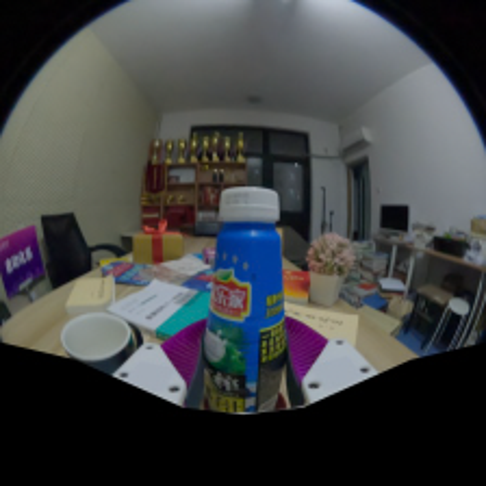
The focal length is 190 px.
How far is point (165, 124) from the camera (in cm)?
290.0
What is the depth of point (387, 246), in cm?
214.2
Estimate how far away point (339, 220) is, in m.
3.47
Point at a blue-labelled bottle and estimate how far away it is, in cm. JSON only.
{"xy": [246, 346], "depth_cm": 8.8}
